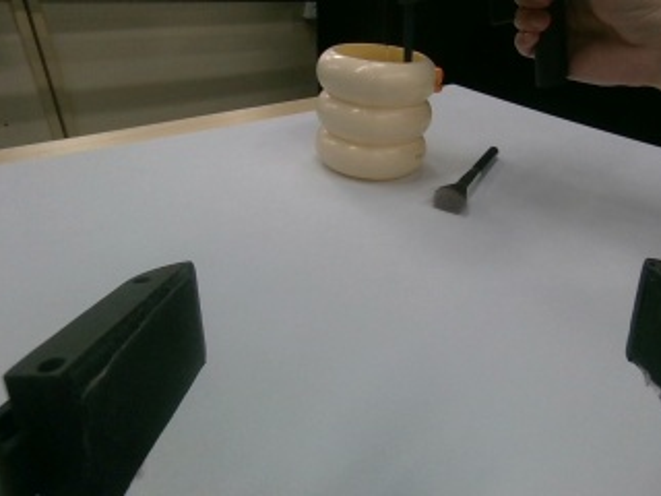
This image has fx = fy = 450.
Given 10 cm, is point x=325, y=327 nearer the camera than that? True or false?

False

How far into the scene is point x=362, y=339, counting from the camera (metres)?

0.234 m

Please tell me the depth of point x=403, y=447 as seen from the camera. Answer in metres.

0.184 m

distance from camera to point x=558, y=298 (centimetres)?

26.8 cm

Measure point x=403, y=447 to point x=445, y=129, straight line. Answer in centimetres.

42.1 cm

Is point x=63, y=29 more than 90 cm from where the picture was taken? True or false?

True

